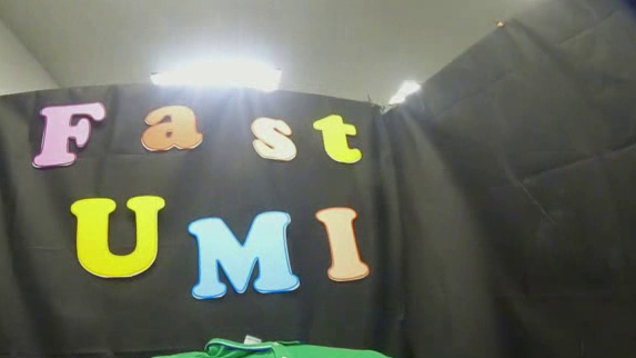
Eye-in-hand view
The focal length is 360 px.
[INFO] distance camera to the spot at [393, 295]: 117.9 centimeters
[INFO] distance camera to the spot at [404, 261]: 122.6 centimeters
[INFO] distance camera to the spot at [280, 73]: 292.3 centimeters
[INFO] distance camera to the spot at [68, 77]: 238.7 centimeters
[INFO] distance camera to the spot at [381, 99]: 172.6 centimeters
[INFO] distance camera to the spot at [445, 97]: 126.7 centimeters
